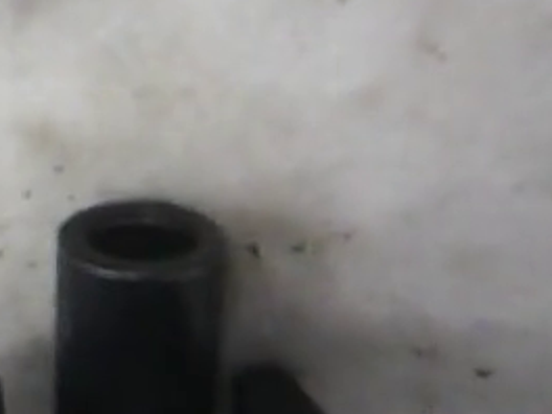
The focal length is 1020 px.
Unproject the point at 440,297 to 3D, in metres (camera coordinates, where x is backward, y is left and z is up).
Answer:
(-0.117, -0.018, -0.010)

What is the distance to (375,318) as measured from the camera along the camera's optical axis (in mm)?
118

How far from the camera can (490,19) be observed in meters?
0.105

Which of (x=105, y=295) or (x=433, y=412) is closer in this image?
(x=105, y=295)

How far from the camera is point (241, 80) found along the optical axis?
0.108 metres

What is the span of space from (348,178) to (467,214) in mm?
13

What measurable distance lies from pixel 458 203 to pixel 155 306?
0.035 m

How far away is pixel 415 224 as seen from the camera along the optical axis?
114 millimetres

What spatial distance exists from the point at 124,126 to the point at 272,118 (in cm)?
1.6

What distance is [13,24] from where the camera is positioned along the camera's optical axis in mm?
105

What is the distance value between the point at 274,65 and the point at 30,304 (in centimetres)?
4.0

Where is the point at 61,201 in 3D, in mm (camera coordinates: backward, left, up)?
(-113, 24, 1)

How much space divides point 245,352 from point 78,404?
2.2cm

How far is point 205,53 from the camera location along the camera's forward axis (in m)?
0.106

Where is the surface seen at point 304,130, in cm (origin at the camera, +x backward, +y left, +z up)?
(-11.0, -0.3, 0.8)

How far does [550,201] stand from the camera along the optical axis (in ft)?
0.370

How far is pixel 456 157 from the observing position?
111 millimetres

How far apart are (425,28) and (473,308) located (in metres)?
0.032

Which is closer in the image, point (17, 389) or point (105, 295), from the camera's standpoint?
point (105, 295)

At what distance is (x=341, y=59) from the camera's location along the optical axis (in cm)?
10.7
